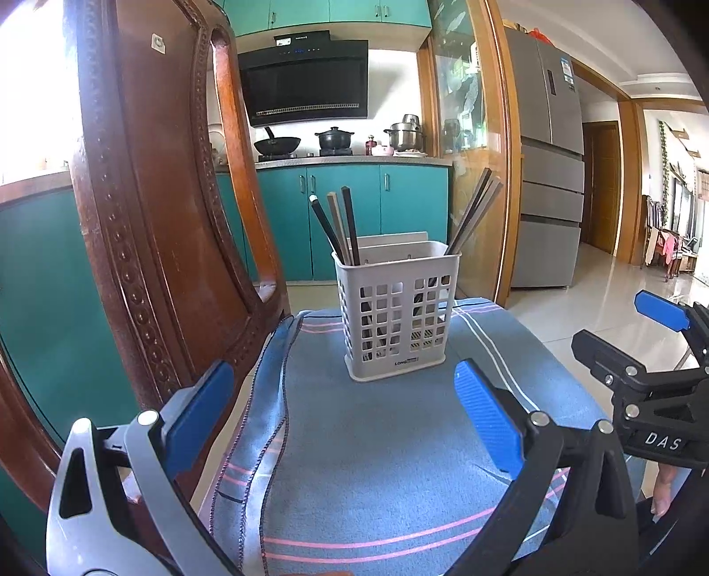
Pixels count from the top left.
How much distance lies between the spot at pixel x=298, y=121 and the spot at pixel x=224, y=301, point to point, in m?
about 1.929 m
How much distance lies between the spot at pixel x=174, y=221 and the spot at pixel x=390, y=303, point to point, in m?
about 0.226 m
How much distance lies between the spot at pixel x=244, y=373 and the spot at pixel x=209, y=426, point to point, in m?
about 0.176 m
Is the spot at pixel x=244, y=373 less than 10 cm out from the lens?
no
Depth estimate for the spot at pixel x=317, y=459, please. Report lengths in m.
about 0.215 m
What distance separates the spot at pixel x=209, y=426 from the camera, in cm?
about 8.1 cm
